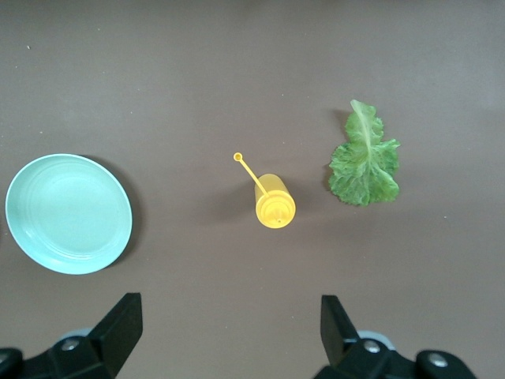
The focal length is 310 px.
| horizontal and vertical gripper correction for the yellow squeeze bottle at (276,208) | Right: 38 millimeters, then up: 16 millimeters. |
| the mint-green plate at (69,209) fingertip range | 449 millimeters. |
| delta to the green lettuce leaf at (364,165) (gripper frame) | Right: 186 millimeters, then up: 62 millimeters, then forward: 321 millimeters. |
